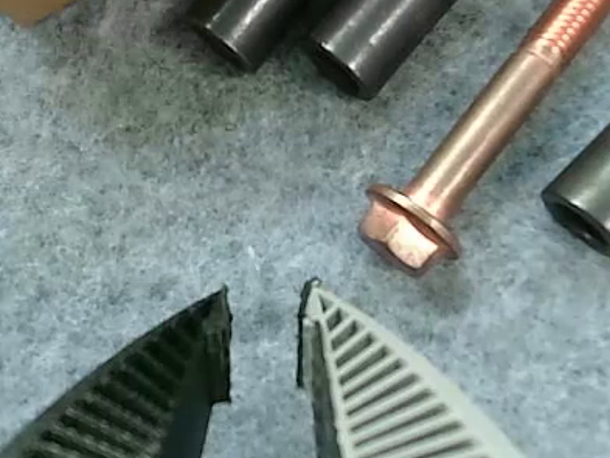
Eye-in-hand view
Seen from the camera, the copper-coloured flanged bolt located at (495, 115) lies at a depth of 12.9 centimeters.
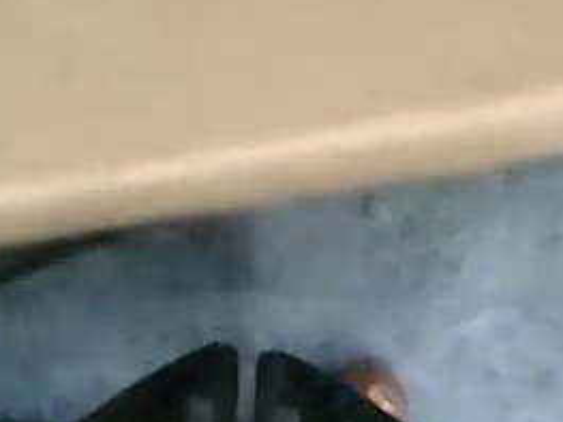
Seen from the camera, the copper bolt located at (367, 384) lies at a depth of 12.7 centimeters.
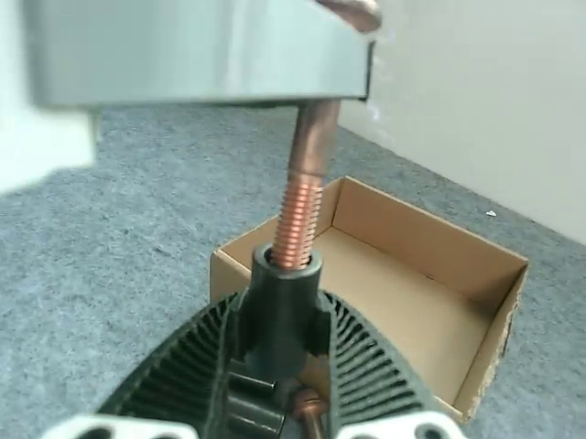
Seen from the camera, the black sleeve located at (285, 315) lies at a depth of 10.8 centimeters.
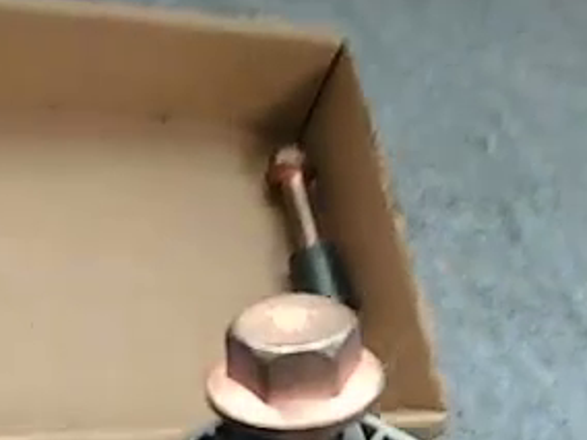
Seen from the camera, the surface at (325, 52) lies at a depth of 34.3 centimeters.
